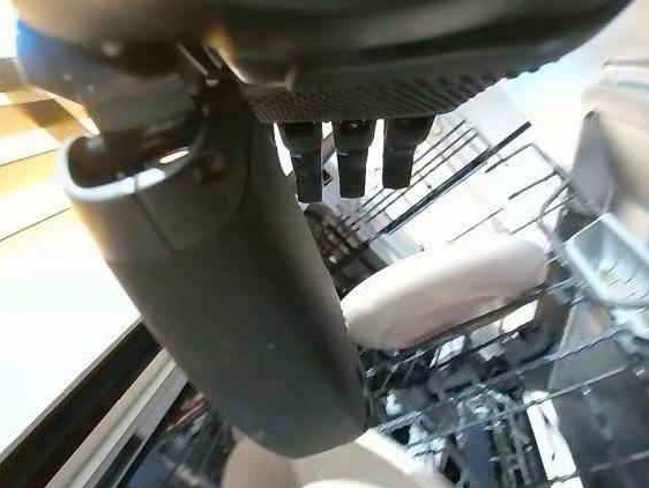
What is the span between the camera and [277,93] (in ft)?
0.233

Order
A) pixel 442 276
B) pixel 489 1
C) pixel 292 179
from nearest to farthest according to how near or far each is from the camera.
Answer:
pixel 489 1 → pixel 292 179 → pixel 442 276

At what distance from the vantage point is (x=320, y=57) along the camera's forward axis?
0.054 meters

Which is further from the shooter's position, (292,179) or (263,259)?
(292,179)

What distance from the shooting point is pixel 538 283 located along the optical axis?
11.81 inches

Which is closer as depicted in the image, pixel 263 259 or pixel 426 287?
pixel 263 259

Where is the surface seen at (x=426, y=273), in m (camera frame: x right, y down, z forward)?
(0.081, 0.023, 0.274)

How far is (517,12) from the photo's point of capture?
0.047 meters

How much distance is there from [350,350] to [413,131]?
84 mm

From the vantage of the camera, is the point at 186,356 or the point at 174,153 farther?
the point at 186,356

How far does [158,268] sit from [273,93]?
4.1 centimetres

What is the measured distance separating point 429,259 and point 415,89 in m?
0.224

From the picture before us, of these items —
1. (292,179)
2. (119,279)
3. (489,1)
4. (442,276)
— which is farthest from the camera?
(442,276)

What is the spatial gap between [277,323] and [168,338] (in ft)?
0.080

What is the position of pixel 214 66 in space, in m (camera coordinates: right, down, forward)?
(-0.016, -0.026, 0.052)

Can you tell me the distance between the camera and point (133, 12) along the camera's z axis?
44mm

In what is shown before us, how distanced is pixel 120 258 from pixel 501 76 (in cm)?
7.7

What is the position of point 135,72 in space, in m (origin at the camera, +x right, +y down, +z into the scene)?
(-0.026, -0.023, 0.048)

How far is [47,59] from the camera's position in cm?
4.8

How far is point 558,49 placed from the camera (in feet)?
0.179

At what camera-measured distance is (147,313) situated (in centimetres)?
7.1

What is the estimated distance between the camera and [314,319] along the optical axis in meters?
0.075
